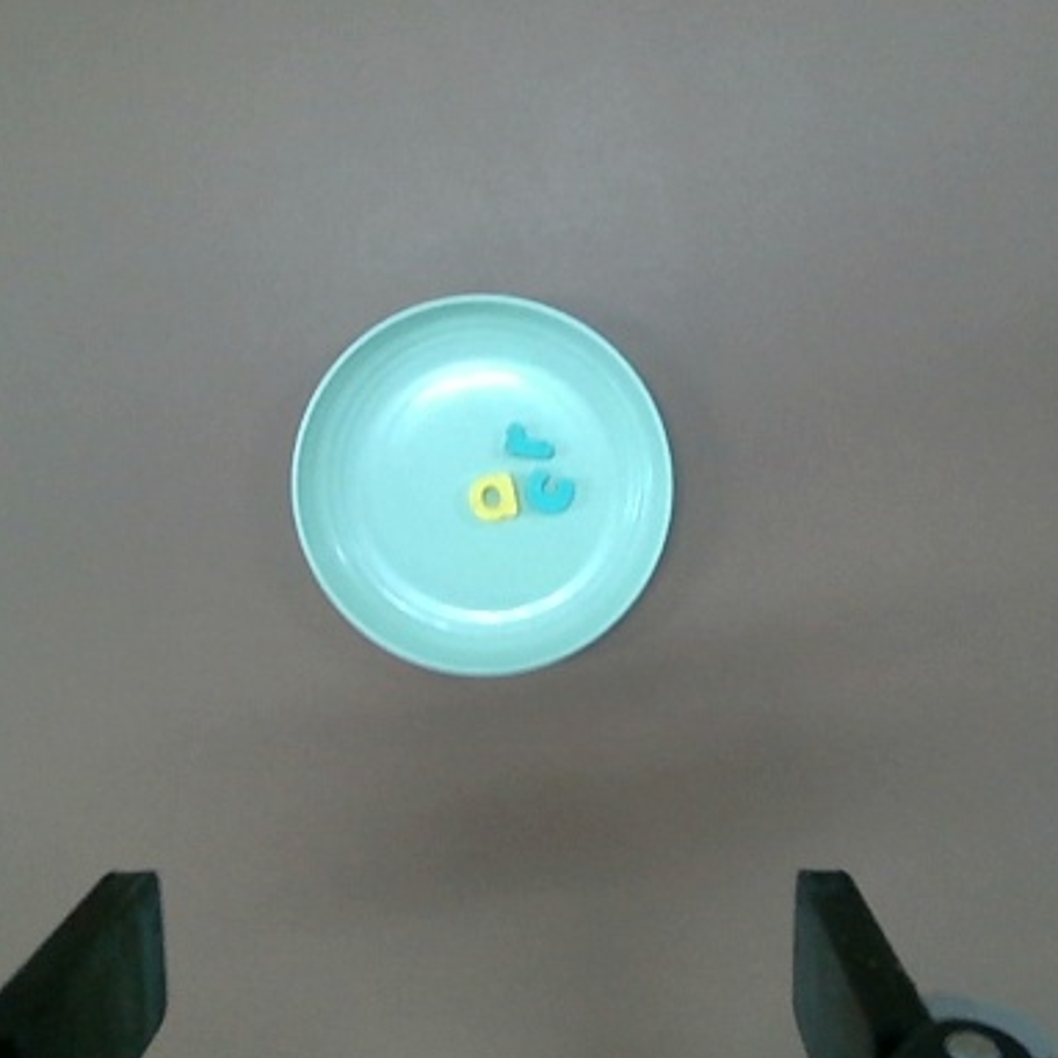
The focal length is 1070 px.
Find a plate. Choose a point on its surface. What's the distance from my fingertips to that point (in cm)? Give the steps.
Where the fingertips would meet: pixel (482, 894), depth ≈ 16.4 cm
Plate: pixel (482, 451), depth ≈ 57.2 cm
Ahead = object depth - fingertip depth = 57.2 - 16.4 = 40.8 cm
Right of the fingertips ≈ -2.6 cm
Down from the fingertips ≈ -8.3 cm
Total distance = √(ahead² + right² + down²) = √(40.8² + (-2.6)² + (-8.3)²) = 41.7 cm
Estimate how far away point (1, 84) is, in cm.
56.2
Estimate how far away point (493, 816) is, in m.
0.597
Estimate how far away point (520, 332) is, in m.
0.559
